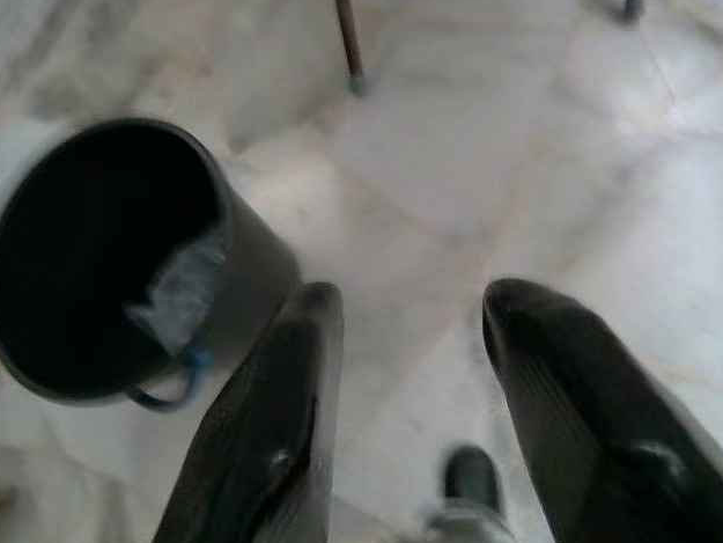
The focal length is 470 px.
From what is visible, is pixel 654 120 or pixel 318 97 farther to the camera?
pixel 318 97

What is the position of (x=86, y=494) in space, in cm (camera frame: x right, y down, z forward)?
(-46.4, 37.6, 78.6)

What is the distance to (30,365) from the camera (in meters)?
0.482

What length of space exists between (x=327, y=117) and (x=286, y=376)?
2.637ft

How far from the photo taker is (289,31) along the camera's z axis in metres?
0.852

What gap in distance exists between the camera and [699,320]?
2.014 feet

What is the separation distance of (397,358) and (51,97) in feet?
2.783

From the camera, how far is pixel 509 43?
785mm

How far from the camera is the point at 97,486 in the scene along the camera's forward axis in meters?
0.782

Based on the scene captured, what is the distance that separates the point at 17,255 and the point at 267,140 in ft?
1.417

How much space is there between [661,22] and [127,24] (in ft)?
3.096

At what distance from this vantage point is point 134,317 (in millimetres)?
651

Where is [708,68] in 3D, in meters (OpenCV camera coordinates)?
(0.504, -0.294, 0.673)

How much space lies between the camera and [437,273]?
0.695m

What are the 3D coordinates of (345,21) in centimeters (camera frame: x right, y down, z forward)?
(-2.7, -41.1, 75.9)

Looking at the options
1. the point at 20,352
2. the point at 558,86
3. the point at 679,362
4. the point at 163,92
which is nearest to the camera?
the point at 20,352

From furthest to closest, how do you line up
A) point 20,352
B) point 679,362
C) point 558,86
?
point 558,86
point 679,362
point 20,352

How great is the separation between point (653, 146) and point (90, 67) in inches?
39.71

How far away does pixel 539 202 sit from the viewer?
684 mm

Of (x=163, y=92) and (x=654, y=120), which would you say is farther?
(x=163, y=92)

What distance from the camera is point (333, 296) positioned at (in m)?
0.093

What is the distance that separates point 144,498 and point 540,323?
0.856m

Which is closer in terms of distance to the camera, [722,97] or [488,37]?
[722,97]
